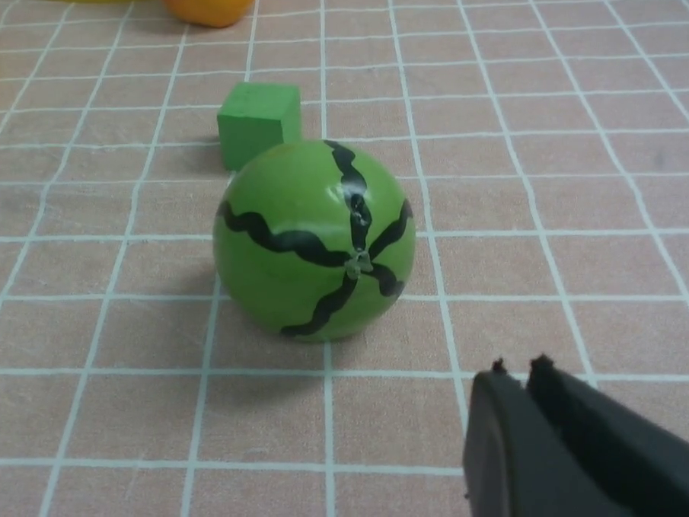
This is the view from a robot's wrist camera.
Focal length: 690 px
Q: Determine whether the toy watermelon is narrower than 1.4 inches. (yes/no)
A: No
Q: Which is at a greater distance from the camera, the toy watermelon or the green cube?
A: green cube
